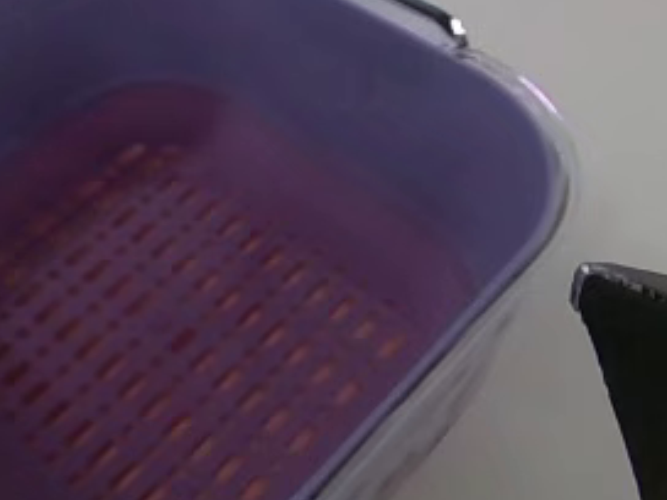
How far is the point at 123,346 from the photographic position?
24.3 cm

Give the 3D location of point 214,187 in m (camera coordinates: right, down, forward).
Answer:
(-0.034, -0.018, 0.271)

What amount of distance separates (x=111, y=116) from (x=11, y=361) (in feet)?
0.251

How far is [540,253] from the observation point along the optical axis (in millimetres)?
175

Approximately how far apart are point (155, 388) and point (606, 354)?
0.507 ft

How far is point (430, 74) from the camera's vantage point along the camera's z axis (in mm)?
226

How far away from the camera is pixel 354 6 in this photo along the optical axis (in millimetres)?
227

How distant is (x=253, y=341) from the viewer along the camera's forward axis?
24.7 cm

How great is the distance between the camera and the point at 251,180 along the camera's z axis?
0.272 meters

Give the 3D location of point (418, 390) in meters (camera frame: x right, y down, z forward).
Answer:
(0.013, 0.022, 0.156)

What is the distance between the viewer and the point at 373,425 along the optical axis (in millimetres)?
150

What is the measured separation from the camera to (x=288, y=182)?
0.887 ft

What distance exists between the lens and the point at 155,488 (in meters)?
0.222

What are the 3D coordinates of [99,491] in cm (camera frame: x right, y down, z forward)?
(-5.4, 5.6, 22.0)
